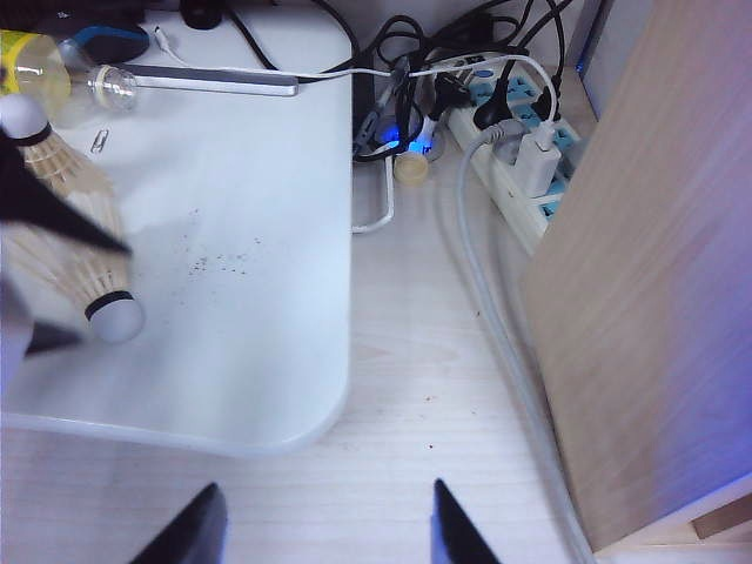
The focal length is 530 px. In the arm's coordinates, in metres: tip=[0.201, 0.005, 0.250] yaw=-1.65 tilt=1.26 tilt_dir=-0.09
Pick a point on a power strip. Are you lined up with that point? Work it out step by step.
Power strip: at (510, 200)
Spot straight below the gripper: below the picture
Error right in the picture ≈ 0.121 m
Error up in the picture ≈ 0.319 m
Picture right, in the arm's axes = (cos(yaw), sin(yaw)) = (cos(-1.65), sin(-1.65)) = (-0.079, -0.997)
Picture up, in the arm's axes = (-sin(yaw), cos(yaw)) = (0.997, -0.079)
Move = error right · picture right + error up · picture up = 0.121 · (-0.079, -0.997) + 0.319 · (0.997, -0.079) = (0.308, -0.146) m
New position = tip + move = (0.201, 0.005) + (0.308, -0.146) = (0.509, -0.141) m
Distance to move = √(0.308² + (-0.146)²) = 0.341 m
Lined up (within 0.02 m)? 0.341 ≥ 0.02, so no
